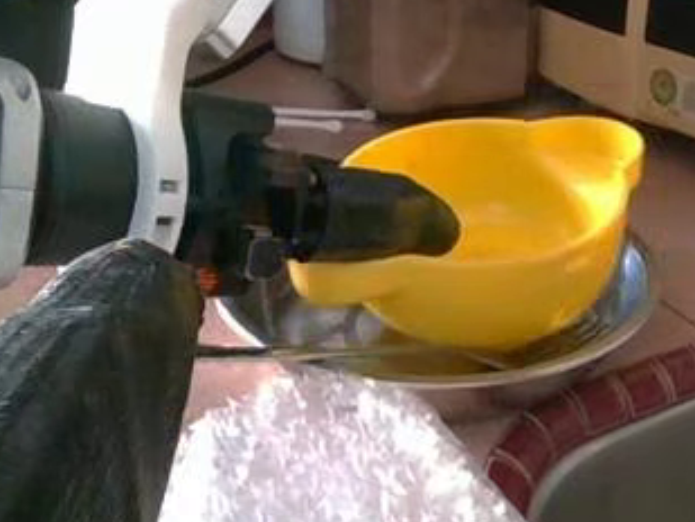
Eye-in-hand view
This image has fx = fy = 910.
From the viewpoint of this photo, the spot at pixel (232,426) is 25.8 centimeters away.
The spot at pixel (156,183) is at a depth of 24.5 centimeters.
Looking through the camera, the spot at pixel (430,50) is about 53.1 centimeters away.
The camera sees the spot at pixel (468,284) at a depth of 29.7 centimeters.
